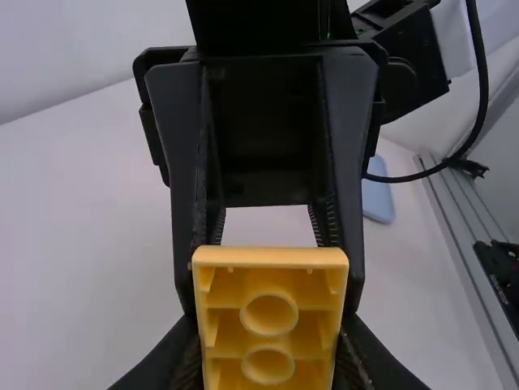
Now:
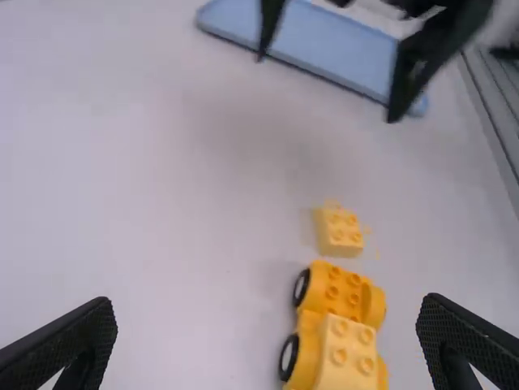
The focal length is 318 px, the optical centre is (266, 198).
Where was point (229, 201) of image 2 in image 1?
hidden
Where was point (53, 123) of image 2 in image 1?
[58, 240]
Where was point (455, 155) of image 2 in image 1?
[420, 265]
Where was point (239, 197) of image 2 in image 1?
hidden
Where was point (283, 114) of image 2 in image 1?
[268, 226]
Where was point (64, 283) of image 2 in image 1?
out of view
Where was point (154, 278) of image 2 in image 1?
out of view
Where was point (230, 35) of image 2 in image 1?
hidden
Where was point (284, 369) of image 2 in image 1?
out of view
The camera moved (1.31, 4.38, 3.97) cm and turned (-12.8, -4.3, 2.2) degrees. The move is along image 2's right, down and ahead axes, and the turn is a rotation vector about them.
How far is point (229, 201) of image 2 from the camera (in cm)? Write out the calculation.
In image 1: hidden, so can't triangulate
Depth by eye: about 27.4 cm
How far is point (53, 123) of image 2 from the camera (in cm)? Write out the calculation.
In image 1: (58, 240)
Lens distortion: small
Without the rotation = (58, 240) rotated by (12.8, 4.3, -2.2) degrees = (92, 175)
Disparity in y = 175 - 123 = 52 px
Pixels from centre = 175 - 198 = -23 px
Depth = (focal length * move down - pixels from centre * move ahead) / disparity = (318 * 4.38 - (-23) * 3.97) / 52 = (1392.84 - (-91.31)) / 52 = 1484.15 / 52 = 28.5 cm
